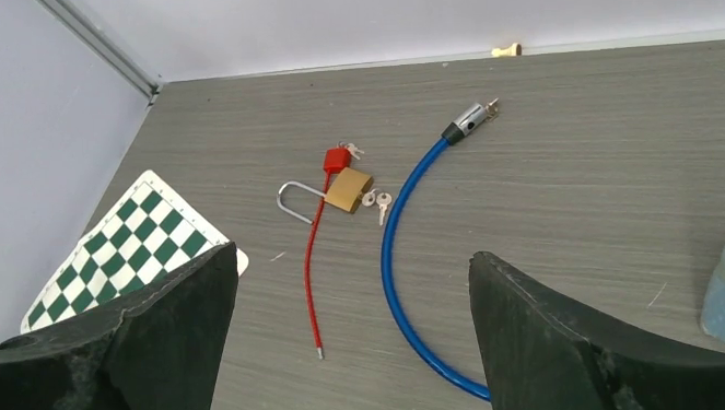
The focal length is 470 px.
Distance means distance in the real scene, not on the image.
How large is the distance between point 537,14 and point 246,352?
0.566 m

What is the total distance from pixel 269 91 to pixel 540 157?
0.473 m

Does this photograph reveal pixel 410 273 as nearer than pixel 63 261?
Yes

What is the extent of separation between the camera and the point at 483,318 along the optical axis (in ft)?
0.426

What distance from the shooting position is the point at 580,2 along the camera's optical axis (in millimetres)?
578

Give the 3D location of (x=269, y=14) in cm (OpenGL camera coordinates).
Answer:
(-14.5, 29.7, -73.3)

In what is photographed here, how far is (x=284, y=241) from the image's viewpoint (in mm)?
643

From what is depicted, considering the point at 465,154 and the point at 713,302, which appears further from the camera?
the point at 465,154

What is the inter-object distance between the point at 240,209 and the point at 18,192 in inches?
16.50

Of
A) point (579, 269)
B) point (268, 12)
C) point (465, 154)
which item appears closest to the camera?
point (579, 269)

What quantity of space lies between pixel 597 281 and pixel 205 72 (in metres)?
0.775

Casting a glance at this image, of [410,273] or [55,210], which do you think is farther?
[55,210]

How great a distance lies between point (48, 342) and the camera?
73 mm

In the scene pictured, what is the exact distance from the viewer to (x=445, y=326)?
505 mm

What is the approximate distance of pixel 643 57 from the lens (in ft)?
1.870

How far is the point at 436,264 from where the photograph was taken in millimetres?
544

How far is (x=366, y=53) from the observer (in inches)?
29.62

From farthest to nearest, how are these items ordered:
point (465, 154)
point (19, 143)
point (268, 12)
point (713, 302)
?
point (19, 143), point (268, 12), point (465, 154), point (713, 302)

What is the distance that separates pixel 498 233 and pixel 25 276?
803mm

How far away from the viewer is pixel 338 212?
63.2cm

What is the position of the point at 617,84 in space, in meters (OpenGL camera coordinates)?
(0.306, 0.144, -0.566)

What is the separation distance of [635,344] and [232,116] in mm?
814

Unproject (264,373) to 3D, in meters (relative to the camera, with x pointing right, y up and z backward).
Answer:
(-0.117, -0.200, -0.560)
